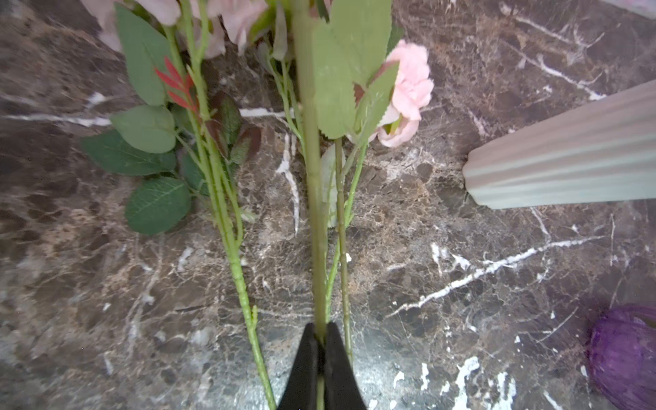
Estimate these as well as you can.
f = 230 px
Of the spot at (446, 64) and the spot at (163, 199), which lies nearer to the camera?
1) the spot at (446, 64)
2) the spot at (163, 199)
2

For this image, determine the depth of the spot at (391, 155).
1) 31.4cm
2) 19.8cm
2

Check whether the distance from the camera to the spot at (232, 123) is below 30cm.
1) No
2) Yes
2

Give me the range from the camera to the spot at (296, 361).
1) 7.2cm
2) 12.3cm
1

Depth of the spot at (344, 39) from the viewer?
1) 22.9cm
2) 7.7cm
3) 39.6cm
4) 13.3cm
4

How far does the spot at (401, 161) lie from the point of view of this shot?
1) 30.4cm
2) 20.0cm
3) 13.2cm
2

